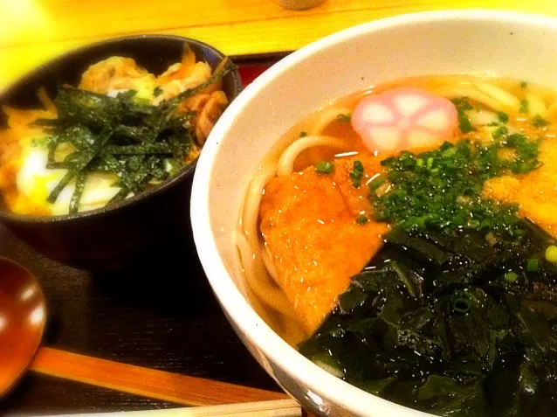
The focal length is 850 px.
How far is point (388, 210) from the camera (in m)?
0.30
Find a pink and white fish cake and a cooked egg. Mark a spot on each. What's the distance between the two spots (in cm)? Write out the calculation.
Pink and white fish cake: pixel (404, 120), depth ≈ 33.9 cm
Cooked egg: pixel (51, 178), depth ≈ 34.2 cm
Gap across the image ≈ 14.4 cm
Depth gap = 34.2 − 33.9 = 0.3 cm
Total distance = √(gap across the image² + depth gap²) = √(14.4² + 0.3²) = 14.4 cm
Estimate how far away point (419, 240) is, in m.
0.29
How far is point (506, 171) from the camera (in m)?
0.32
